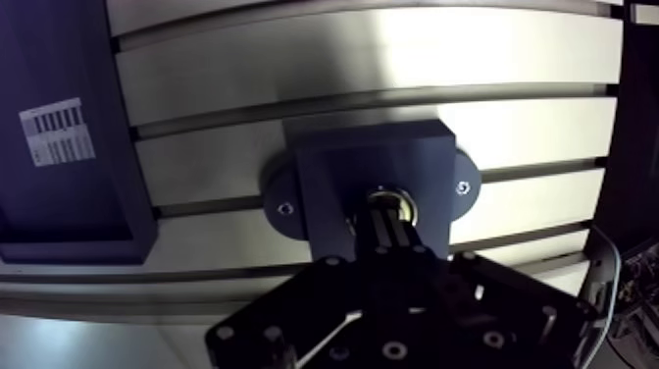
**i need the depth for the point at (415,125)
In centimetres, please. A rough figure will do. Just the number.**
18

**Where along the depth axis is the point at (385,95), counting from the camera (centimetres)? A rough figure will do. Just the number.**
18

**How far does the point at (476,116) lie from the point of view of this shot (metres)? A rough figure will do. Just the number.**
0.19

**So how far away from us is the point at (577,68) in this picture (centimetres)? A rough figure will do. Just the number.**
17

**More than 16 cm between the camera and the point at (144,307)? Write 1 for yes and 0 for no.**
1

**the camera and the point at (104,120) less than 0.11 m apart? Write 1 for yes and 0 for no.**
0

